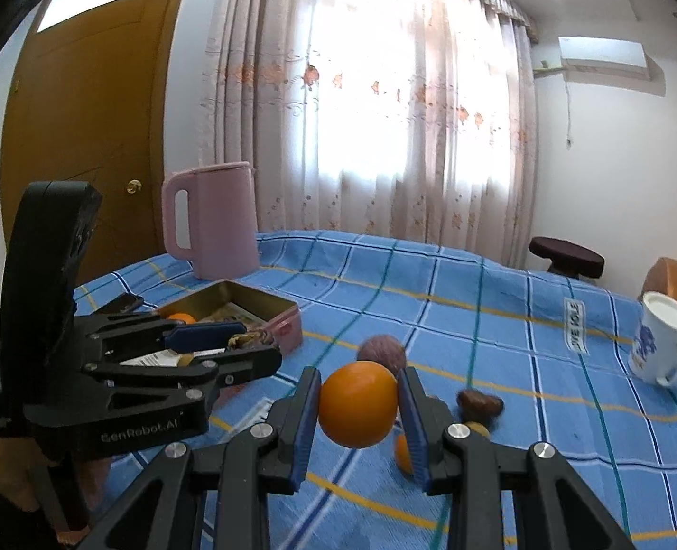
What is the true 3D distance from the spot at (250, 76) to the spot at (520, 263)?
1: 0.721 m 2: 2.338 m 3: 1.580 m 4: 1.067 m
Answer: 2
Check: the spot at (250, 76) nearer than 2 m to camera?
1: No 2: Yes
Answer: 2
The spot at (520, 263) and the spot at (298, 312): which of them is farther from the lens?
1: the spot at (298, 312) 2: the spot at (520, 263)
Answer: 2
